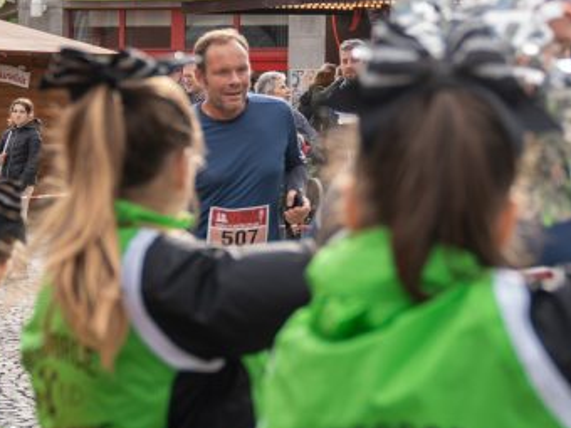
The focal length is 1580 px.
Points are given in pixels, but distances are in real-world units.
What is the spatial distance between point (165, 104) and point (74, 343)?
48 centimetres

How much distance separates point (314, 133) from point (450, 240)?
9669 millimetres

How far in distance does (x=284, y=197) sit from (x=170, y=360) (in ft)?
13.7

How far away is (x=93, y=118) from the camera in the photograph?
2.95 meters

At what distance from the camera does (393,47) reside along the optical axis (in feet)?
7.29

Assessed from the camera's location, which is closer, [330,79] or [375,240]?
[375,240]

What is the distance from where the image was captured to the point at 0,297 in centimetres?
1297

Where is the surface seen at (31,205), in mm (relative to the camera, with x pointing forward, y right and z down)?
(16913, -2708, -90)

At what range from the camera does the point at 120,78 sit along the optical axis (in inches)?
118

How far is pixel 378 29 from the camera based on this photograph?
237cm

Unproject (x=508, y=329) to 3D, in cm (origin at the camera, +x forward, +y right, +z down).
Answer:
(202, 28, 15)

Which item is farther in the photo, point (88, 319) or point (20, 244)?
point (20, 244)

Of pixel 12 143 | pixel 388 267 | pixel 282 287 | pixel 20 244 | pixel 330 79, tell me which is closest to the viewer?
pixel 388 267

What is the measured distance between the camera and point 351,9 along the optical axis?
1679 centimetres

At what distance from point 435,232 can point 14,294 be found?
188cm

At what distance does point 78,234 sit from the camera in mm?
2886

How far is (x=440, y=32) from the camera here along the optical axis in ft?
7.37

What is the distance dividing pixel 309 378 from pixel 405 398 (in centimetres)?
15

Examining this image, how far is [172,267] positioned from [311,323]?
605 mm

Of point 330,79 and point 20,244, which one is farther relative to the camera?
point 330,79

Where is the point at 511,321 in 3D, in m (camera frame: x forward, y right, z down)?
(2.03, 0.29, 0.14)

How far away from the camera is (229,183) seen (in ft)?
21.6

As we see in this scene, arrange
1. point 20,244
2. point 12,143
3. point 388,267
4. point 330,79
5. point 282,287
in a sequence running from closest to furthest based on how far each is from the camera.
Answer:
point 388,267 → point 282,287 → point 20,244 → point 330,79 → point 12,143
